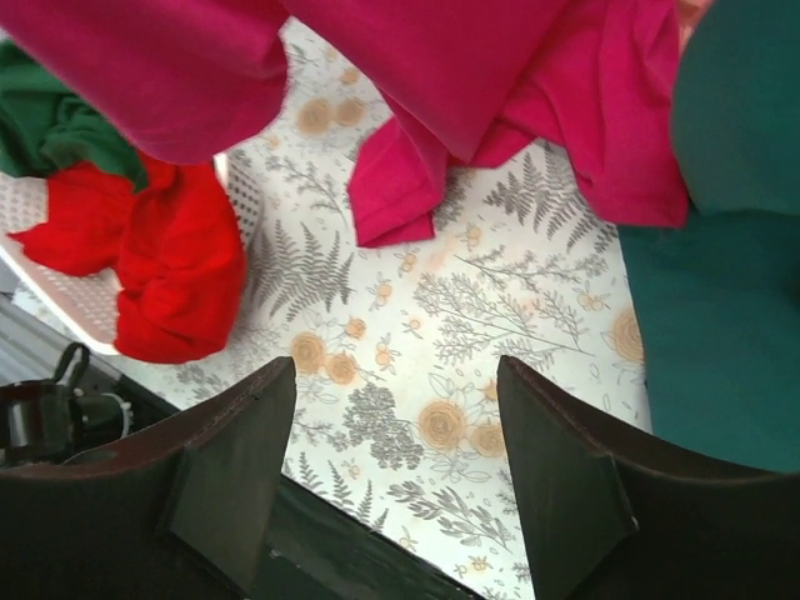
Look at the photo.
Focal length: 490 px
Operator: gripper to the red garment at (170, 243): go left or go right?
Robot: left
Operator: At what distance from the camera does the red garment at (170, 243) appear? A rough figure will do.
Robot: 410mm
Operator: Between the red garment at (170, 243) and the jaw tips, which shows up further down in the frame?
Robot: the jaw tips
